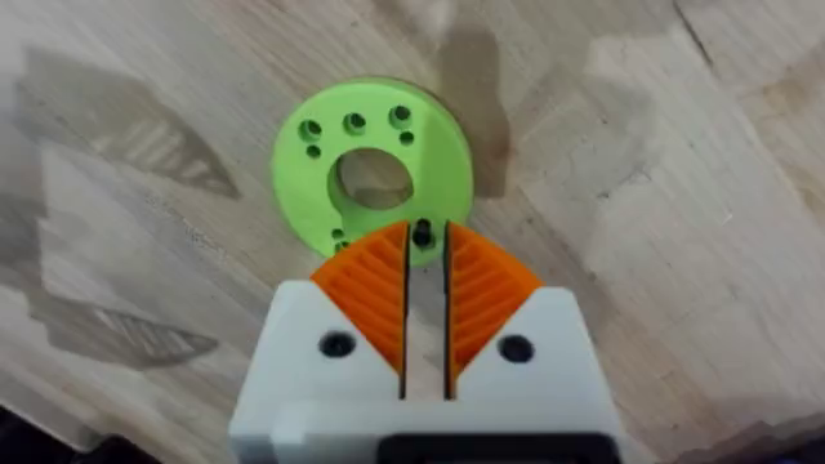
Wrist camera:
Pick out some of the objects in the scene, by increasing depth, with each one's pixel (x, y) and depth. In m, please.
1. black screw: [513, 348]; 0.112 m
2. black screw: [337, 344]; 0.113 m
3. green plastic ring: [401, 119]; 0.194 m

